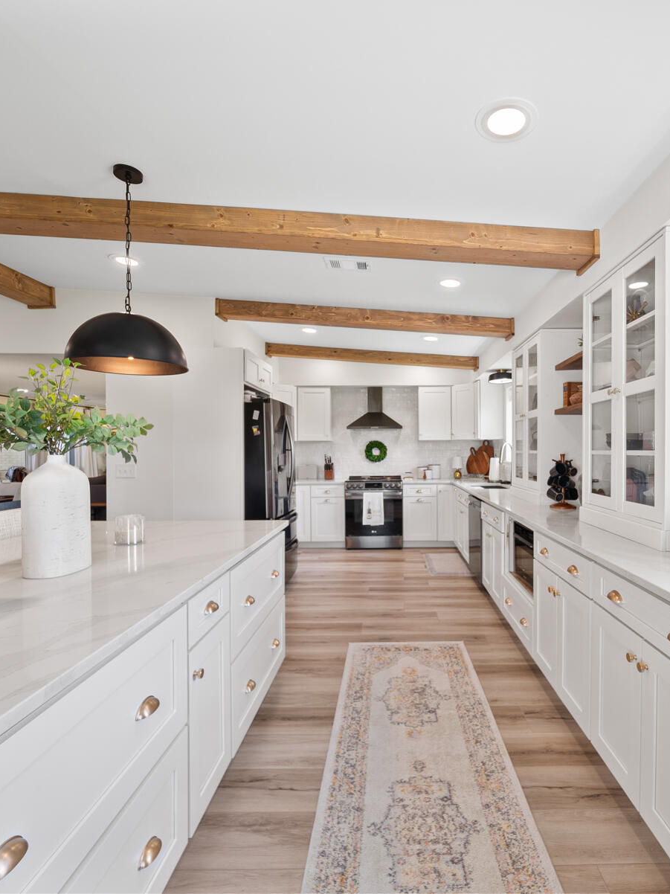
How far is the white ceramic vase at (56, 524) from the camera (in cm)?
148.2
